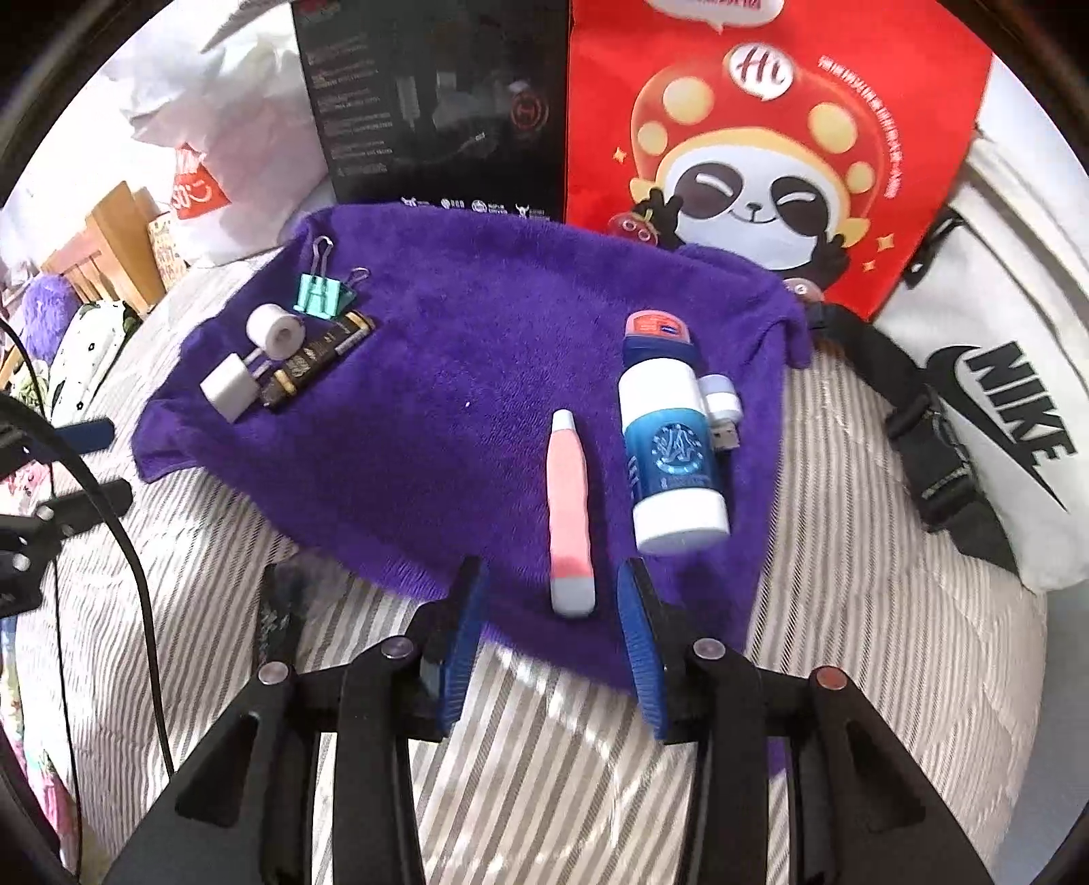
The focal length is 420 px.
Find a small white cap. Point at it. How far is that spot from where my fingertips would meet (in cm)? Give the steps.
Where the fingertips would meet: pixel (557, 577), depth ≈ 12.9 cm
Small white cap: pixel (682, 521), depth ≈ 13.7 cm
Ahead = object depth - fingertip depth = 13.7 - 12.9 = 0.8 cm
Right of the fingertips ≈ 4.3 cm
Down from the fingertips ≈ -1.6 cm
Distance = √(ahead² + right² + down²) = √(0.8² + 4.3² + (-1.6)²) = 4.7 cm
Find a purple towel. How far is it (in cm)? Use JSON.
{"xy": [410, 462], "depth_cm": 18.6}
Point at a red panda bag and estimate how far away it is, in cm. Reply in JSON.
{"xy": [689, 158], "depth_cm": 17.9}
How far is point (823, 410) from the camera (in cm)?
20.9
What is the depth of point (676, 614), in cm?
9.2
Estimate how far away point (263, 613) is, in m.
0.143
